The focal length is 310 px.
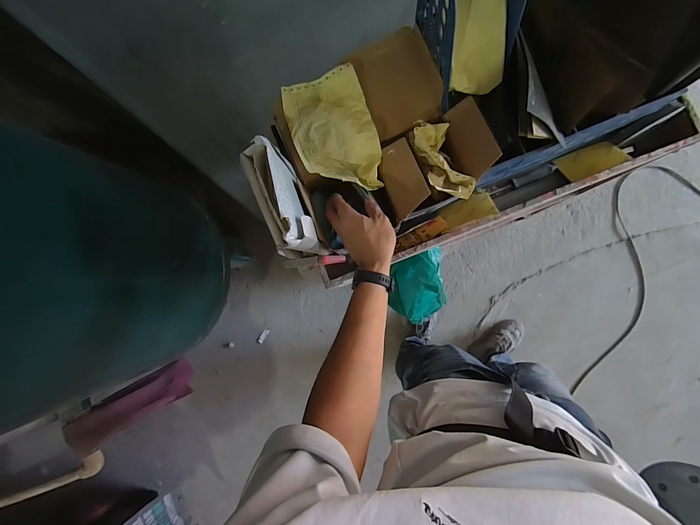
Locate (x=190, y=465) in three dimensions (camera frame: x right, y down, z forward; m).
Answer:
(-0.664, 0.846, 1.275)

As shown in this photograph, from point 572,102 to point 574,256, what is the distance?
0.990m

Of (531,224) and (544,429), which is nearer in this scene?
(544,429)

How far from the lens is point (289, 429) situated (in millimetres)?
315

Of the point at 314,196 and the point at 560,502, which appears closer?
the point at 560,502

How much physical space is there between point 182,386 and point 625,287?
5.527 feet

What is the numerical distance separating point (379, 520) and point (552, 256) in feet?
4.291

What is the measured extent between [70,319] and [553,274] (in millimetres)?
1469

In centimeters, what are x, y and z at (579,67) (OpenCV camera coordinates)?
(30.7, -26.1, 40.9)

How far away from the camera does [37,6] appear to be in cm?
50.3

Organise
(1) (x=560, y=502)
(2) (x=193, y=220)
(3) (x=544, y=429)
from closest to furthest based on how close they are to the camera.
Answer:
(1) (x=560, y=502), (3) (x=544, y=429), (2) (x=193, y=220)

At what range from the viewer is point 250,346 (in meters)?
1.308

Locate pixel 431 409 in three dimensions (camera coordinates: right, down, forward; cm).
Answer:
(11.6, 21.1, 43.8)

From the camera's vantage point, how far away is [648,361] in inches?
47.07

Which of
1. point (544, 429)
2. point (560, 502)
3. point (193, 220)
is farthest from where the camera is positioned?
point (193, 220)

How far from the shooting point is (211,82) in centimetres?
69.8

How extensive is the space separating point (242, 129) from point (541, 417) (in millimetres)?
862

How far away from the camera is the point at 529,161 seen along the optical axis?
547mm

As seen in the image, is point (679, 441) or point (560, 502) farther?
point (679, 441)

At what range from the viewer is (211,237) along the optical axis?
94.5 centimetres

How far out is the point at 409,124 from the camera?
0.503m

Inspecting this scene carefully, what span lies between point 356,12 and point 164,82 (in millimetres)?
452

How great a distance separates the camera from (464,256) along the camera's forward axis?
1263mm
